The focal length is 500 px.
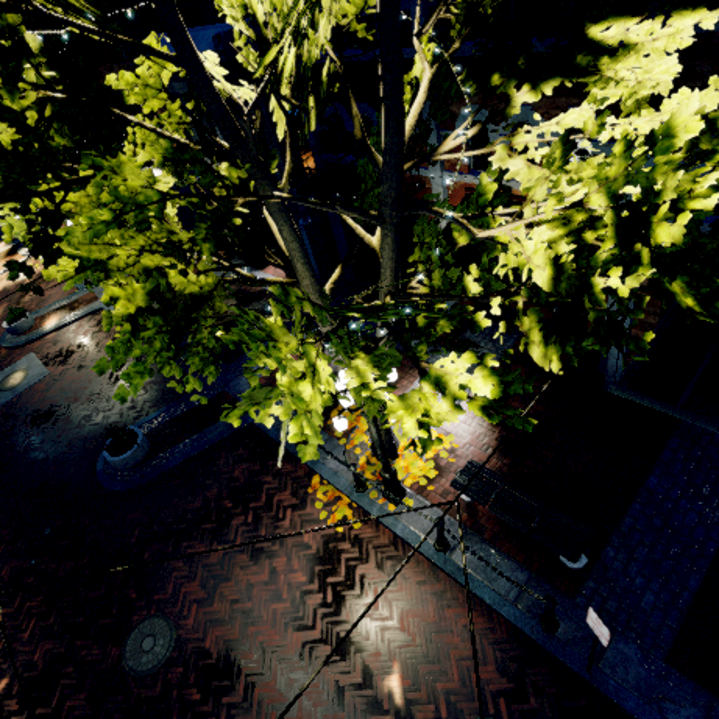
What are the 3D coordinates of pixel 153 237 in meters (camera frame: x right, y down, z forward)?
(-3.03, -1.79, 6.97)

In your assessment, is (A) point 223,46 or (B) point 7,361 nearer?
(A) point 223,46

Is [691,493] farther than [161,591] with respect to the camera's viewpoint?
No

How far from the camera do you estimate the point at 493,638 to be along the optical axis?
844cm

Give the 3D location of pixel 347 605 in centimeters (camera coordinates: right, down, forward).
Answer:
(-27, 435, 919)

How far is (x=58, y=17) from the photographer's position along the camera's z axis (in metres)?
5.07

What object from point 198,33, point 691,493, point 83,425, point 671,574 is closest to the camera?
point 671,574

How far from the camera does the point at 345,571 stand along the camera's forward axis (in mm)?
9629

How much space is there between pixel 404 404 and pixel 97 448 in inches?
453

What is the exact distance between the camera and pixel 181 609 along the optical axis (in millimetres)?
9687

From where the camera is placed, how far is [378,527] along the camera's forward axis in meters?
10.1

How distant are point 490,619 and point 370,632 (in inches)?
78.6

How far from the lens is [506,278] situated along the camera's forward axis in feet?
31.7

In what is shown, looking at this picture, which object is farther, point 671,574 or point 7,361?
point 7,361

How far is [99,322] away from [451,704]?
16353 millimetres

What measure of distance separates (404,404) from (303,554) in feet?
21.0

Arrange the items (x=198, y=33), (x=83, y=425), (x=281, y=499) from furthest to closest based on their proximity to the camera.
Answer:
1. (x=83, y=425)
2. (x=198, y=33)
3. (x=281, y=499)

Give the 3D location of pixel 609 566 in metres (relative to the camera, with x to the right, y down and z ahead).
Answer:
(4.03, 3.35, 8.76)

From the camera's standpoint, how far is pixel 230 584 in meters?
9.86

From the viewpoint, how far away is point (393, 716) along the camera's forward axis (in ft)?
26.1

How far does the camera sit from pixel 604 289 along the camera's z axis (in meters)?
4.91

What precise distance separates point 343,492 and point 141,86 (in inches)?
338

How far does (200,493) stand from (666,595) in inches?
354
